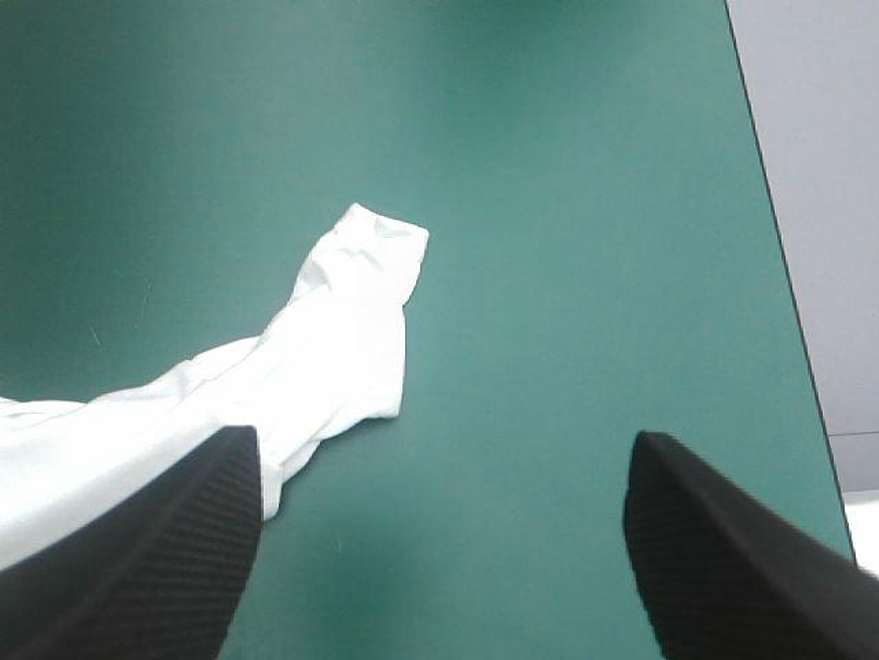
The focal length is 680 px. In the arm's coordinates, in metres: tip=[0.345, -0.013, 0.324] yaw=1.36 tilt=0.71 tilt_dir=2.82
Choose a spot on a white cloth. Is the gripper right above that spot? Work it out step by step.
White cloth: at (322, 371)
Where the gripper would land: (393, 519)
Offset right in the picture: about -0.041 m
Offset up in the picture: about 0.071 m
Picture right, in the arm's axes = (cos(yaw), sin(yaw)) = (cos(1.36), sin(1.36)) = (0.209, 0.978)
Picture up, in the arm's axes = (-sin(yaw), cos(yaw)) = (-0.978, 0.209)
Move = offset right * picture right + offset up * picture up = -0.041 * (0.209, 0.978) + 0.071 * (-0.978, 0.209) = (-0.078, -0.025) m
New position = tip + move = (0.345, -0.013) + (-0.078, -0.025) = (0.267, -0.038) m
Distance to move = sqrt((-0.078)^2 + (-0.025)^2) = 0.082 m
Lined up (within 0.02 m)? 0.082 >= 0.02, so no
